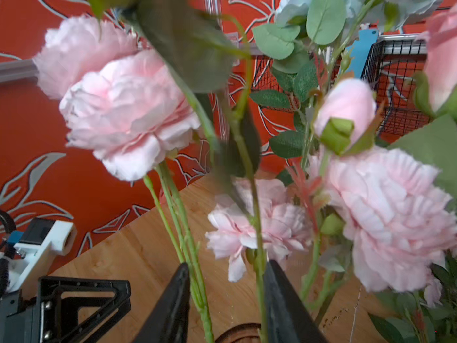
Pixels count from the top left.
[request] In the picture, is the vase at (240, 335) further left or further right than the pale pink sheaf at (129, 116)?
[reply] right
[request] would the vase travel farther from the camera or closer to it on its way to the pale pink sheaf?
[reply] closer
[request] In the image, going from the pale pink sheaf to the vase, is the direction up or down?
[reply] down
